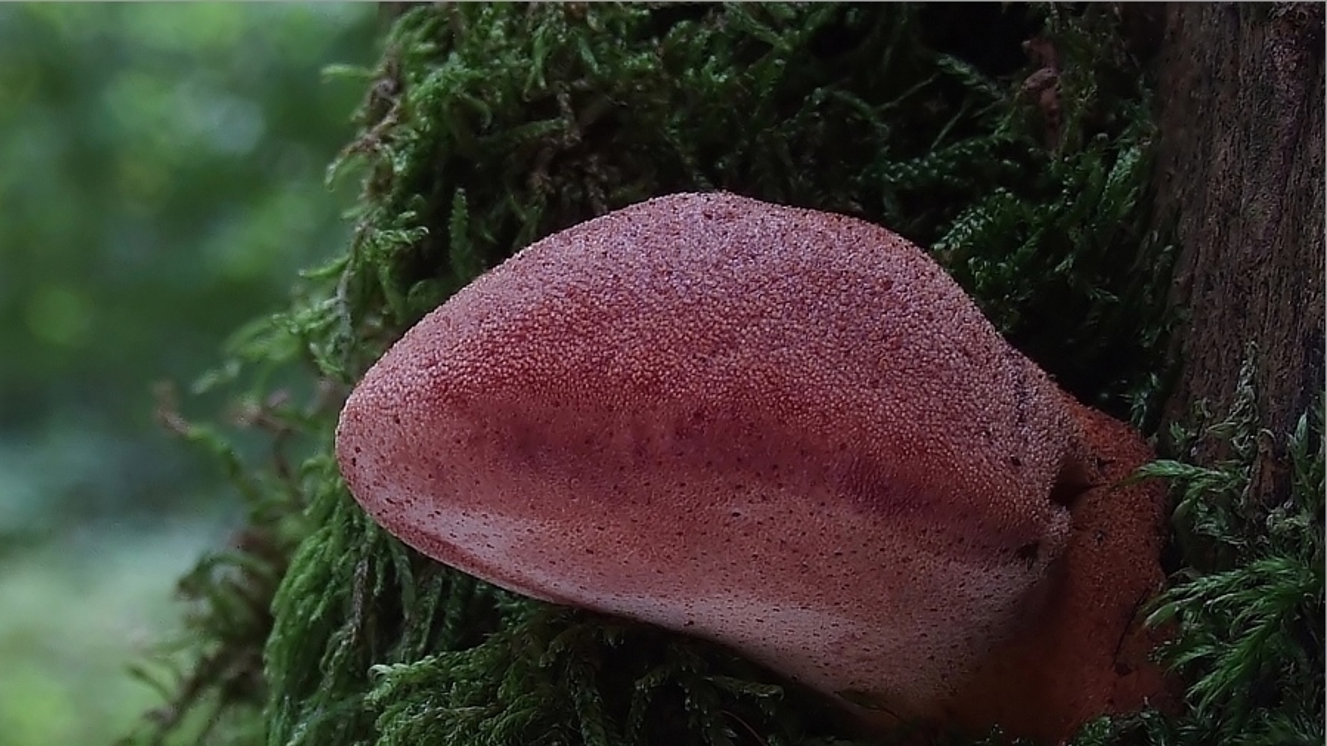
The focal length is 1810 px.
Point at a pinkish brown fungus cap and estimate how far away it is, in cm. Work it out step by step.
Position in the image: (774, 466)
Edge pixels: (396, 347), (1157, 584)
Apparent span = √((1157 − 396)² + (584 − 347)²) = 797 px
Physical span ≈ 11.5 cm
Depth = focal length × physical span / apparent span = 1810 × 11.5 / 797 = 26.1 cm
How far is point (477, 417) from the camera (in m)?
0.25
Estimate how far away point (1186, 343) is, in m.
0.30
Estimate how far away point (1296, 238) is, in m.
0.28
